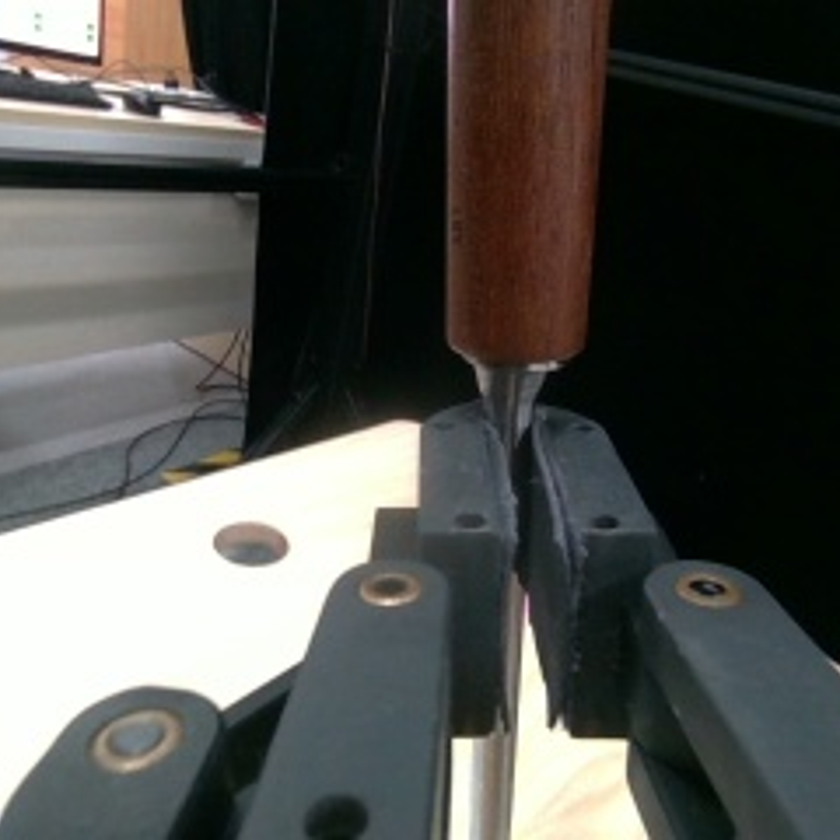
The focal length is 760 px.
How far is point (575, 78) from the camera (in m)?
0.085
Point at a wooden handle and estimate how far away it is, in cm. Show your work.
Position in the image: (530, 47)
Edges: (449, 183), (593, 183)
Span in the image = 593 - 449 = 144 px
Real span ~ 1.7 cm
Depth = focal length * real span / span in the image = 760 * 1.7 / 144 = 9.0 cm
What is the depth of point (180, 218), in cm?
164.3
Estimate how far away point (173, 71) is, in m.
2.043
